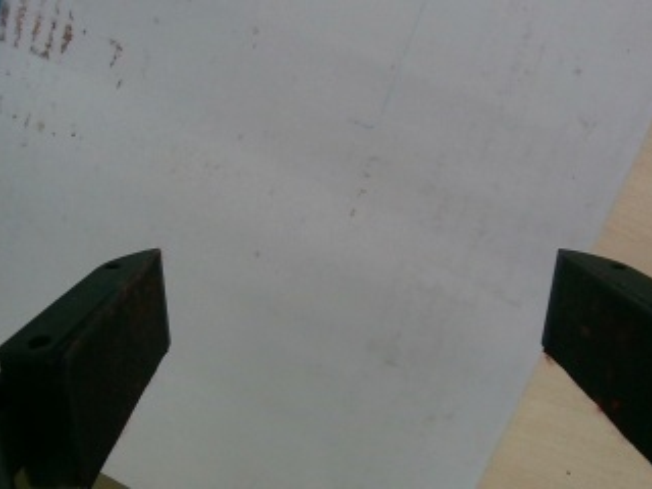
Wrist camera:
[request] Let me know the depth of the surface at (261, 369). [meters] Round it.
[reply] Close to 0.26 m.
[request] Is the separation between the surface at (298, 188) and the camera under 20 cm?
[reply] no
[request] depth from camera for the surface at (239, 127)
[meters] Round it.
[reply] I'd estimate 0.25 m.
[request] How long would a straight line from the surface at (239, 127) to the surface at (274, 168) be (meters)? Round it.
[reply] I'd say 0.03 m.
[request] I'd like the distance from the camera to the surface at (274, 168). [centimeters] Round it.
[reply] Estimated at 25 cm.
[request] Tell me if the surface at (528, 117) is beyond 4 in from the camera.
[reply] yes
